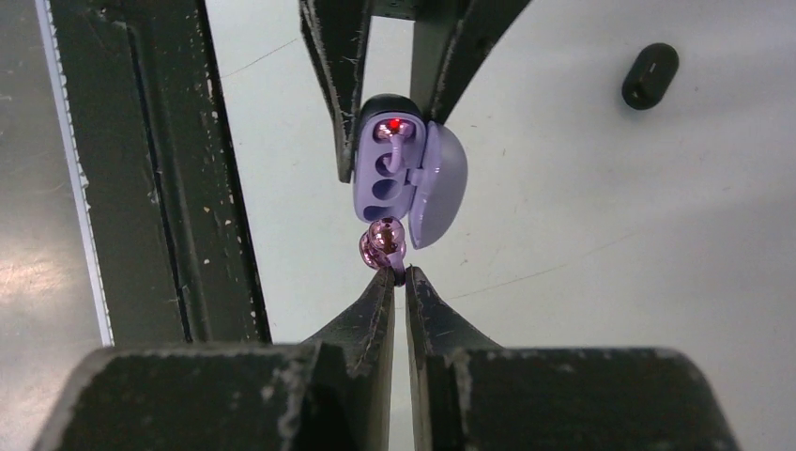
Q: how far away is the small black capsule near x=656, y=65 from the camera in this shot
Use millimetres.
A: Somewhere near 375 mm.
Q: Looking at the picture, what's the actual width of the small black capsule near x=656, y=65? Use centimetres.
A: Maybe 3.8 cm.
